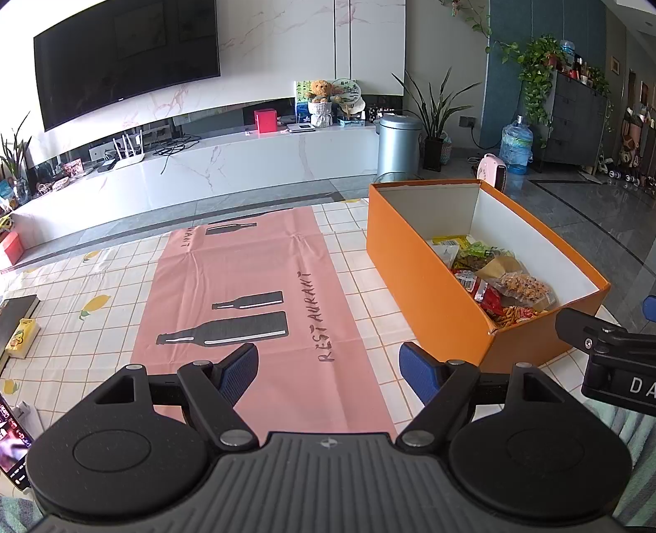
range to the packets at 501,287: 35.4 cm.
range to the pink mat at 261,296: 41.9 cm.
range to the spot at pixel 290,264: 47.6 cm.
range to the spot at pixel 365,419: 27.4 cm.
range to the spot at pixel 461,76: 185.2 cm.
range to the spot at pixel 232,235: 54.8 cm.
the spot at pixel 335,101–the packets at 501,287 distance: 173.4 cm.
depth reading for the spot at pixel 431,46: 168.3 cm.
